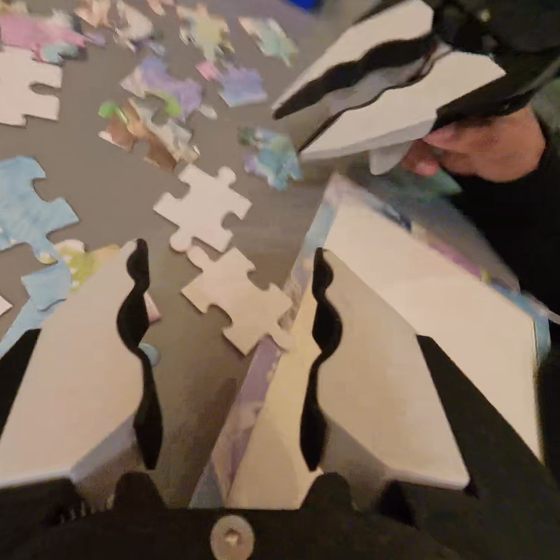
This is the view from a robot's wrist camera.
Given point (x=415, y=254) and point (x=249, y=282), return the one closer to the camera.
point (x=249, y=282)

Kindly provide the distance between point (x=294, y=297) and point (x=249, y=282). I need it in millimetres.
29

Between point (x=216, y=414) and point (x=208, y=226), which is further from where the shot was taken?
point (x=208, y=226)

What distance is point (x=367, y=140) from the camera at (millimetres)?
189

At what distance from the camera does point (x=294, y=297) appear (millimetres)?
223

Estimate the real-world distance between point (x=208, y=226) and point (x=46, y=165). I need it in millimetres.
92

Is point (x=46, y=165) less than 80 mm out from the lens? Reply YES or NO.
NO.

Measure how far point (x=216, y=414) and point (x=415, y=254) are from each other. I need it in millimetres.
196

